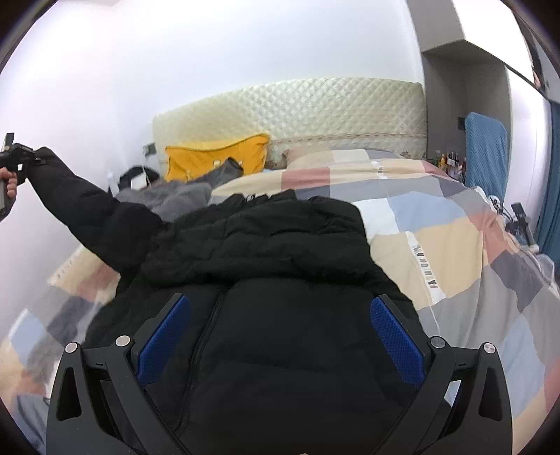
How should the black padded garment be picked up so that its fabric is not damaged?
It should be gripped gently by a thick fold of fabric and lifted slowly.
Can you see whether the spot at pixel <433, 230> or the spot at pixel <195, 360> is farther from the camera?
The spot at pixel <433, 230>.
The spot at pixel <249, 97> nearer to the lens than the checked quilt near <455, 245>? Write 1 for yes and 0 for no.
0
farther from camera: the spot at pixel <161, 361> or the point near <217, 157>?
The point near <217, 157>.
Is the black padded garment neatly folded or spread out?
Spread out
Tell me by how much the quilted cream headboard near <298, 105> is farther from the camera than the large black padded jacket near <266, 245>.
66 cm.
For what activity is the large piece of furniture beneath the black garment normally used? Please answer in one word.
Sleeping
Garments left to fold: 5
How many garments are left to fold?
There are 5 garments left to fold.
